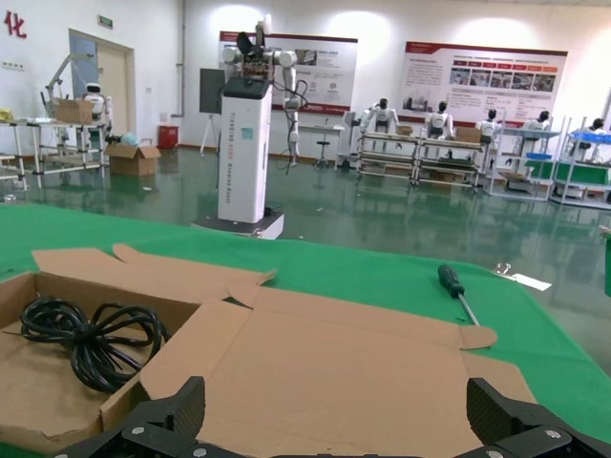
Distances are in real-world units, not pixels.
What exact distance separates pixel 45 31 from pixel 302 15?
379.9cm

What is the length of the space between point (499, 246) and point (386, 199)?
1.695 meters

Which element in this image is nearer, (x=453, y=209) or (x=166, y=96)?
(x=453, y=209)

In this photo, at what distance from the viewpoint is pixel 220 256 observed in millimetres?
716

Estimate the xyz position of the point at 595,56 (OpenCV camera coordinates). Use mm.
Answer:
(4449, -2702, 5722)

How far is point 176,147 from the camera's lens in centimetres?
718.1

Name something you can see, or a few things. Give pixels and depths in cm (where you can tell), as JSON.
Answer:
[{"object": "cord", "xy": [91, 338]}, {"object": "lid", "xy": [325, 366], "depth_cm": 34.2}]

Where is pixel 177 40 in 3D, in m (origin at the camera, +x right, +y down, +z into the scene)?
(-2.429, -3.554, 6.904)

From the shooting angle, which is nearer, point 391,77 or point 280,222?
point 280,222

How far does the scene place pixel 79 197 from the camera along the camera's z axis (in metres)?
3.839

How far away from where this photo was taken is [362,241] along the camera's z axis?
132.82 inches

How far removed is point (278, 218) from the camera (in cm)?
279.0

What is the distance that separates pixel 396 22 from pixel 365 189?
2963 mm

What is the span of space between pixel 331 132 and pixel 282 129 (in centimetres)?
110.5

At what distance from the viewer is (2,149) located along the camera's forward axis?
4212 millimetres

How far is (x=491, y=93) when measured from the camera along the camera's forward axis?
19.923ft

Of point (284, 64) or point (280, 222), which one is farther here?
point (280, 222)

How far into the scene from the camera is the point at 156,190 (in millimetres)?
4420
